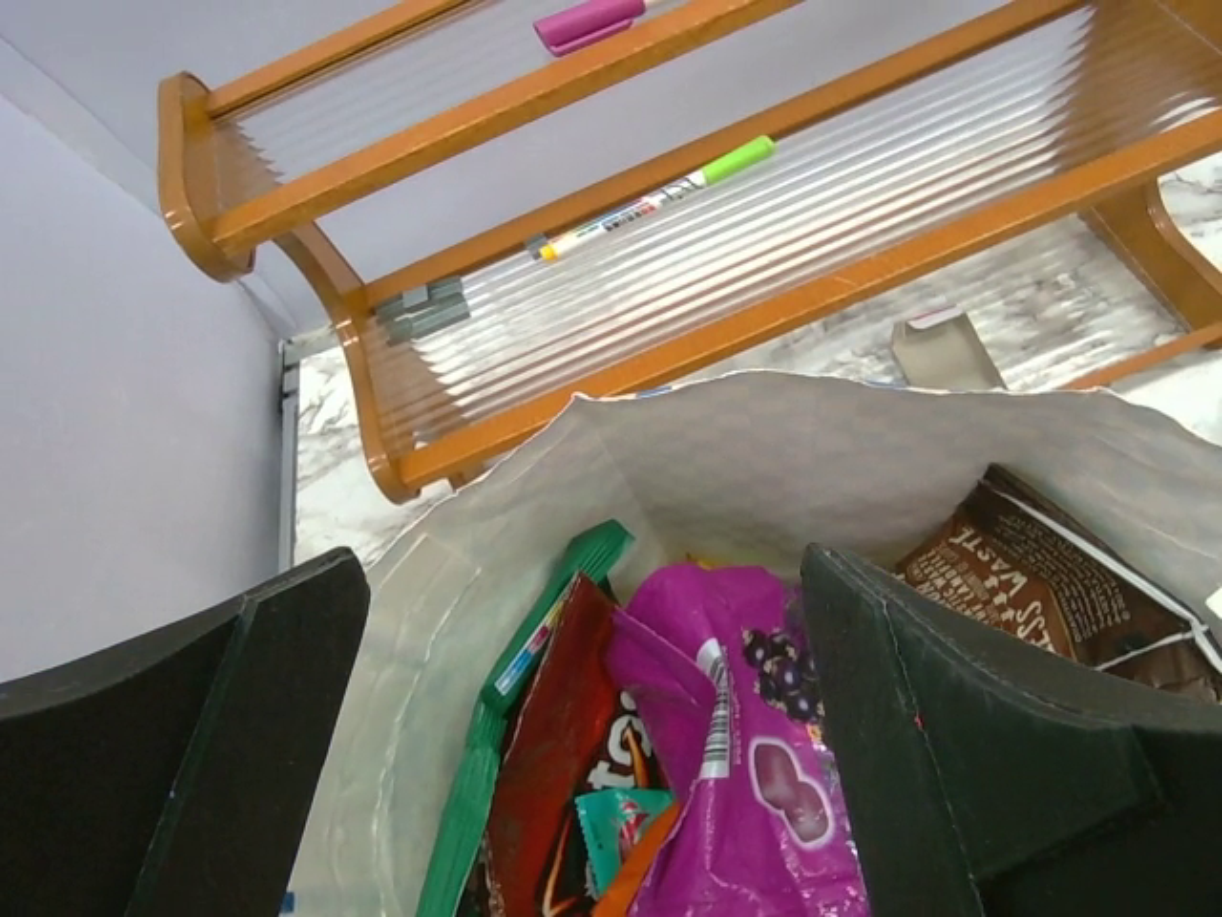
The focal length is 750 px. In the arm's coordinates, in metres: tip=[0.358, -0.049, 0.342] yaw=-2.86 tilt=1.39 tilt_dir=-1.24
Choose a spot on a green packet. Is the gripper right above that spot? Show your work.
Green packet: at (613, 816)
Where the gripper would land: (689, 708)
Offset right in the image ≈ -0.043 m
Offset up in the image ≈ -0.031 m
Image right, in the arm's axes = (cos(yaw), sin(yaw)) = (cos(-2.86), sin(-2.86)) = (-0.961, -0.278)
Image up, in the arm's axes = (-sin(yaw), cos(yaw)) = (0.278, -0.961)
Move = offset right * image right + offset up * image up = -0.043 * (-0.961, -0.278) + (-0.031) * (0.278, -0.961) = (0.033, 0.042) m
Target = tip + move = (0.358, -0.049) + (0.033, 0.042) = (0.391, -0.007) m
Length of the move = sqrt(0.033^2 + 0.042^2) = 0.053 m
Lined up (within 0.02 m)? 0.053 >= 0.02, so no
